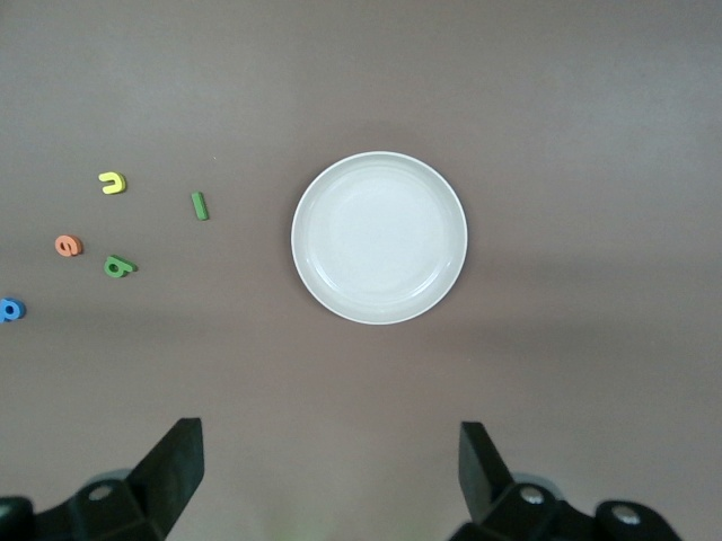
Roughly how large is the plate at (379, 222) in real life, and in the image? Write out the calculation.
Actual size ~ 19.8 cm
Edges: (291, 238), (466, 238)
Size in pixels = 466 - 291 = 175 px
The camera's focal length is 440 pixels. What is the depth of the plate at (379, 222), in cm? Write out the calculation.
Depth = focal length * actual size / size in pixels = 440 * 19.8 / 175 = 49.8 cm
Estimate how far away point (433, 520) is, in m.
0.61
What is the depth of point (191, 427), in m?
0.14
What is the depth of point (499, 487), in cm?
11.3
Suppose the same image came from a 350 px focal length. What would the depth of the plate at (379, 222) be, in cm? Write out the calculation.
Depth = focal length * actual size / size in pixels = 350 * 19.8 / 175 = 39.6 cm
